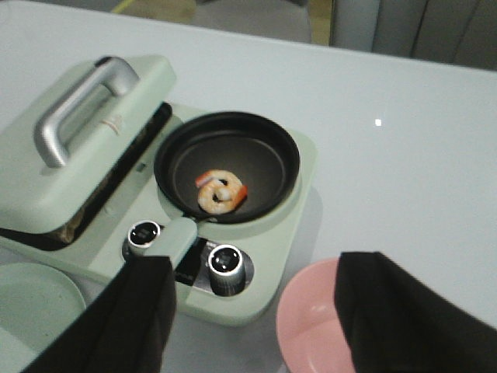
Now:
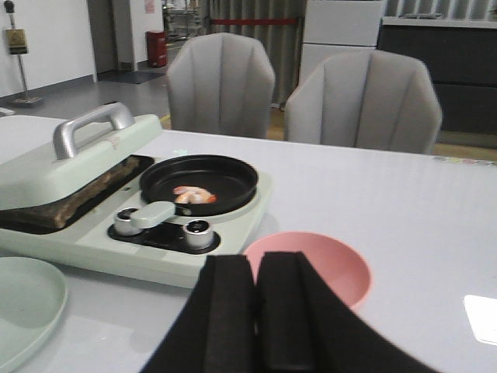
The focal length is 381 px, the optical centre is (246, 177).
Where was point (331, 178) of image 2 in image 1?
[390, 118]
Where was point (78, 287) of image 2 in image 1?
hidden
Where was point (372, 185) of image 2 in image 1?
[440, 131]
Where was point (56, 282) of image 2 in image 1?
[73, 299]
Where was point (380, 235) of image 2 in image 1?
[444, 221]
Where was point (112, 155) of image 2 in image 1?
[114, 144]
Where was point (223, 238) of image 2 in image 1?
[256, 266]
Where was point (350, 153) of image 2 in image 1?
[417, 70]
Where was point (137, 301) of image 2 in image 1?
hidden
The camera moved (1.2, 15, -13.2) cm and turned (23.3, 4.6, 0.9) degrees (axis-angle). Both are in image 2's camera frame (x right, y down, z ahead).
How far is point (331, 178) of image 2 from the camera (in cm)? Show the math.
In image 1: (390, 118)
Lens distortion: small
With the camera's turn undone = (390, 118) rotated by (-23.3, -4.6, -0.9) degrees = (358, 273)
Parallax in y = 273 − 178 = 95 px
Pixels from centre = 273 − 177 = 96 px
Depth = (focal length × move down − pixels from centre × move ahead) ÷ parallax = (381 × 15 − 96 × (-13.2)) ÷ 95 = (5715 − (-1267.2)) ÷ 95 = 6982.2 ÷ 95 = 73.5 cm
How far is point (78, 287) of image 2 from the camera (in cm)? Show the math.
In image 1: hidden, so can't triangulate
Depth ≈ 43.8 cm
